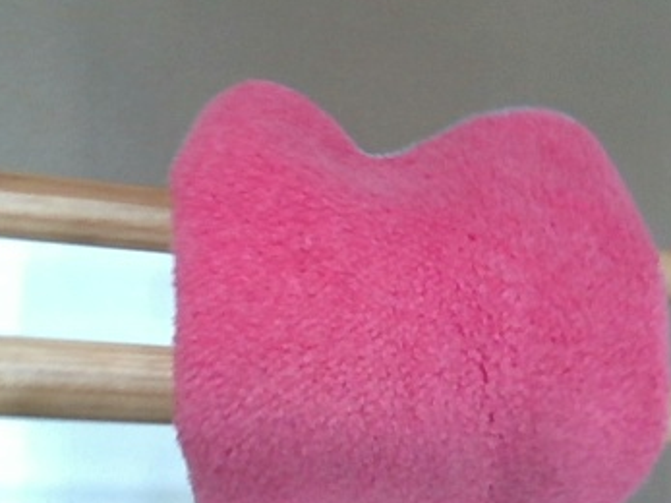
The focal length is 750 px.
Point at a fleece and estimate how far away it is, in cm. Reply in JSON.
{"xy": [422, 360], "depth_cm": 13.3}
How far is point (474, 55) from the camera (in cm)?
31.3
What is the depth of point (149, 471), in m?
0.249
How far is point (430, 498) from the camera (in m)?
0.141
